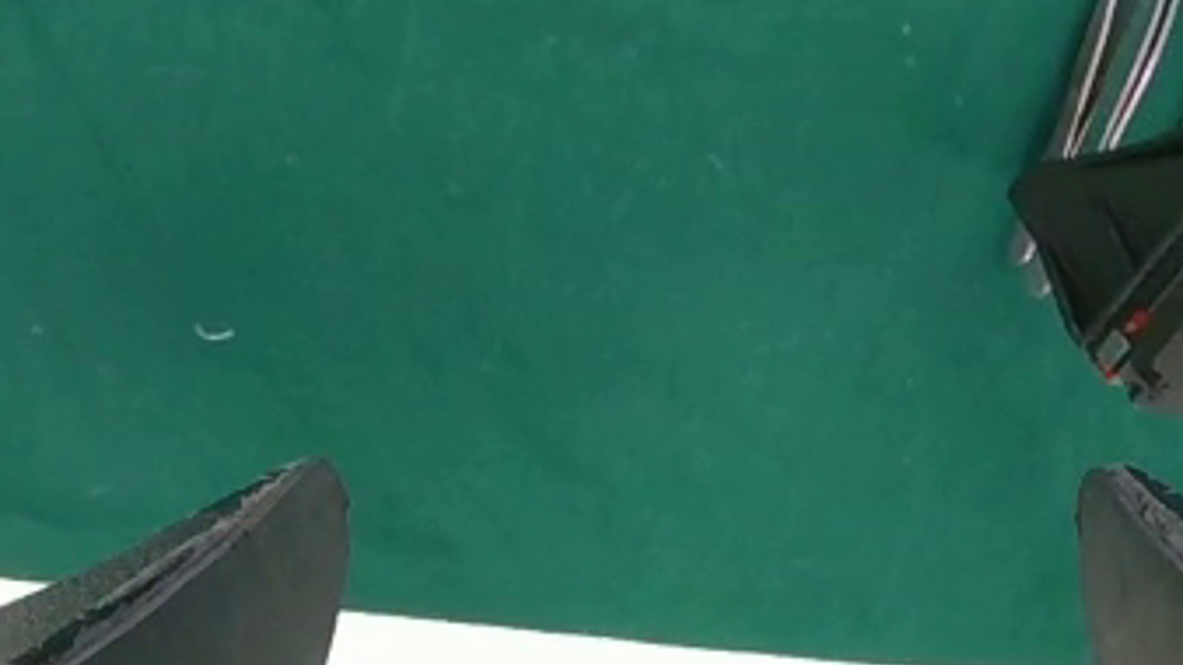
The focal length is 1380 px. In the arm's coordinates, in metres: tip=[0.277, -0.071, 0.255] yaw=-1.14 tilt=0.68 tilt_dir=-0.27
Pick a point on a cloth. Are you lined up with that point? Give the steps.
Cloth: at (477, 68)
Where the gripper would land if lowered vertically: (322, 83)
Offset right in the image ≈ 0.040 m
Offset up in the image ≈ 0.000 m
Image right, in the arm's axes = (cos(yaw), sin(yaw)) = (cos(-1.14), sin(-1.14)) = (0.418, -0.909)
Image up, in the arm's axes = (-sin(yaw), cos(yaw)) = (0.909, 0.418)
Move = offset right × image right + offset up × image up = 0.040 × (0.418, -0.909) + 0.000 × (0.909, 0.418) = (0.017, -0.036) m
New position = tip + move = (0.277, -0.071) + (0.017, -0.036) = (0.294, -0.107) m
Distance to move = √(0.017² + (-0.036)²) = 0.040 m
Lined up (within 0.02 m)? 0.040 ≥ 0.02, so no
